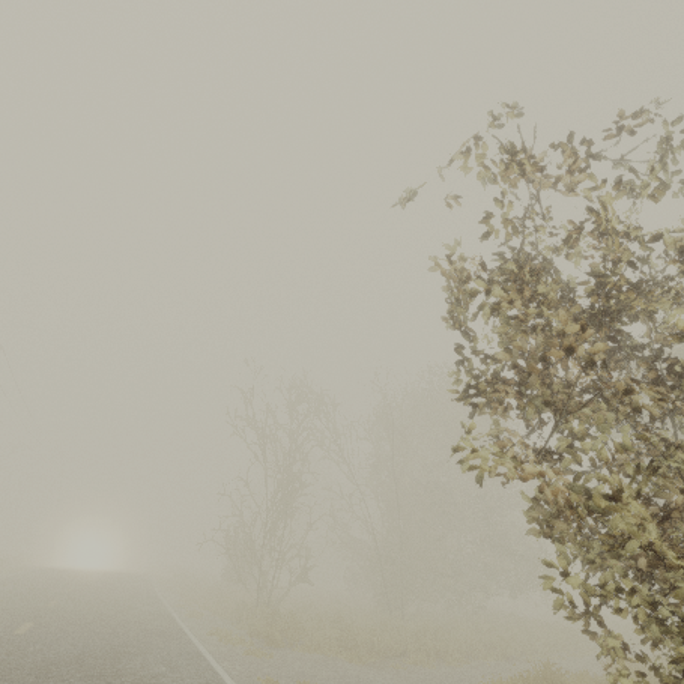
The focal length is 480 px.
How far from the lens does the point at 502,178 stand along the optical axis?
4.29 m

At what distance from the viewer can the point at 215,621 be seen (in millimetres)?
16039

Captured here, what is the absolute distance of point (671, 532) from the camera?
3.57 metres

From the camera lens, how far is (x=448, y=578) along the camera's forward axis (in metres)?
25.3

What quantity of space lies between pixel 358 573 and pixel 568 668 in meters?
16.5

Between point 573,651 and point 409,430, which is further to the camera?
point 409,430

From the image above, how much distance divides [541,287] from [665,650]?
27.5m

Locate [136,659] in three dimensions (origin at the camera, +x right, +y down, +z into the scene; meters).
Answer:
(-3.62, 5.50, 8.23)

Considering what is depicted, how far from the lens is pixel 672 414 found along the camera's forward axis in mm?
4040

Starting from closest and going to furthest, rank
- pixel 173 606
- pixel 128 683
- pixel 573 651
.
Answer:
pixel 128 683
pixel 173 606
pixel 573 651

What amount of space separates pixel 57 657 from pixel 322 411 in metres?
16.1

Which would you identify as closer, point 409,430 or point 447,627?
point 447,627

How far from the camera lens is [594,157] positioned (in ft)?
13.9

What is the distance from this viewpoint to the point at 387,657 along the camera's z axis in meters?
14.2

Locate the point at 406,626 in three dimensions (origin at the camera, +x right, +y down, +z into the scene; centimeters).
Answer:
(219, 1017, 1788)

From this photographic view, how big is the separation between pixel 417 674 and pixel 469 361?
1114cm

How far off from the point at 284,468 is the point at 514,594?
58.0ft

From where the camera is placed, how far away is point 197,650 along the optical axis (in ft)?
32.9

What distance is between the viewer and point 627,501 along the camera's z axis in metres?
3.27

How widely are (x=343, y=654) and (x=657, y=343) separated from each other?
1202 centimetres

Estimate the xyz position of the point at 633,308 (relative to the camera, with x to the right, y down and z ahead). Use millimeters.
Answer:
(2189, -260, 3880)

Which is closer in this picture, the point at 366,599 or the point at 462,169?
the point at 462,169

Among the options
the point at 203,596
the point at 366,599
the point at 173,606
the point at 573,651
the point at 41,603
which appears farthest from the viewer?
the point at 366,599
